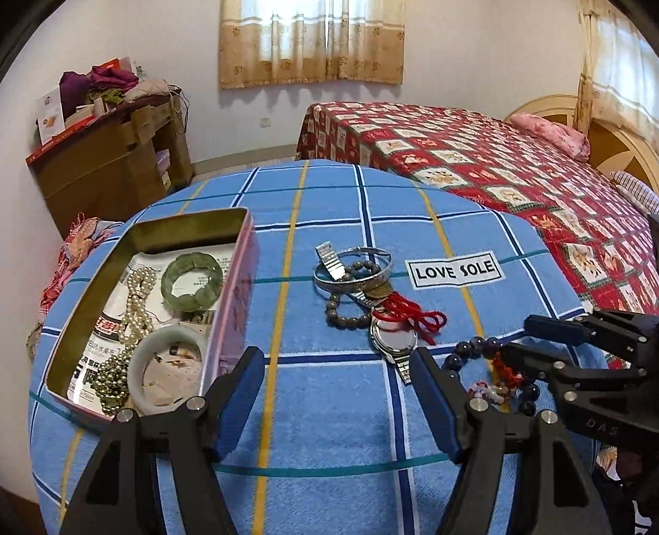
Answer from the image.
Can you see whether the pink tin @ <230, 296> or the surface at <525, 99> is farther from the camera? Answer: The surface at <525, 99>, it's more distant.
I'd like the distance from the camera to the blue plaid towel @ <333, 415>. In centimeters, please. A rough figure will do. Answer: Its depth is about 14 cm.
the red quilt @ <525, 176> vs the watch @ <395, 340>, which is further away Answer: Farther: the red quilt
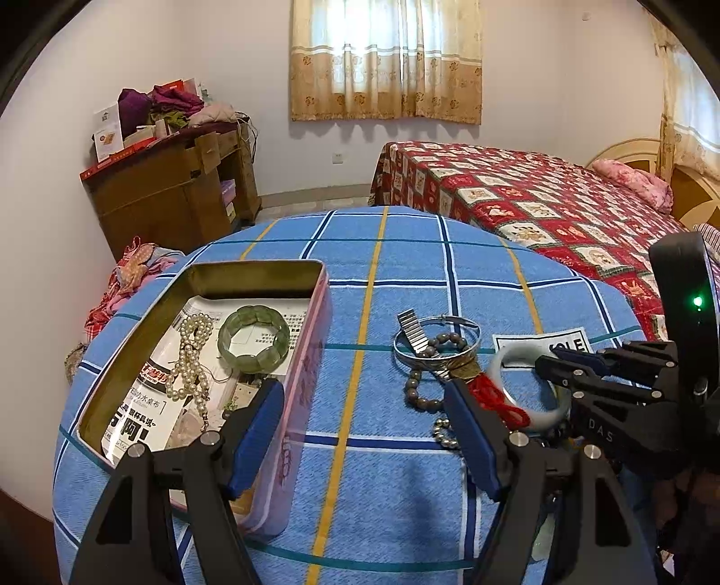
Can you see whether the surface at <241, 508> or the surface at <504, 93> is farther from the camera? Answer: The surface at <504, 93>, it's more distant.
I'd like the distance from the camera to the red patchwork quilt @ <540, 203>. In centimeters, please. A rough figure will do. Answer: Its depth is about 48 cm.
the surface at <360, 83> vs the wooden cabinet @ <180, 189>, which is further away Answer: Farther: the surface at <360, 83>
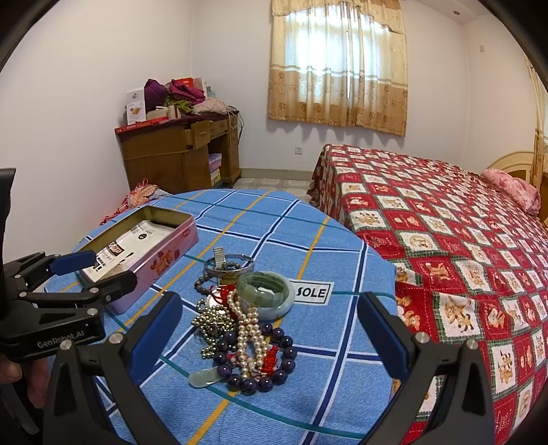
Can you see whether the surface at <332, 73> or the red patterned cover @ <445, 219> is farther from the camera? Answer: The surface at <332, 73>, it's more distant.
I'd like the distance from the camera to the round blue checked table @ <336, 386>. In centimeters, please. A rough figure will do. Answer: Its depth is about 14 cm.
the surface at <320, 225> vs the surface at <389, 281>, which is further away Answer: Farther: the surface at <320, 225>
